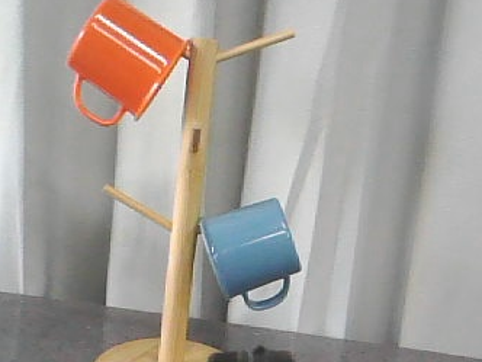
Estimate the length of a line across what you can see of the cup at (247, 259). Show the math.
Real size ~ 6.7 cm
Endpoints: (213, 271), (293, 244)
Size in pixels = sqrt((293 - 213)**2 + (271 - 244)**2) = 84 px
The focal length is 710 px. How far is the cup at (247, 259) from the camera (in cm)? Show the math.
Distance = focal length * real size / size in pixels = 710 * 6.7 / 84 = 56.6 cm
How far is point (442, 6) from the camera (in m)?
0.677
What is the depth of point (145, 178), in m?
0.723
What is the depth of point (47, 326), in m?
0.696
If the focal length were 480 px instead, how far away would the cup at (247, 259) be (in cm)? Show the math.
Distance = focal length * real size / size in pixels = 480 * 6.7 / 84 = 38.3 cm
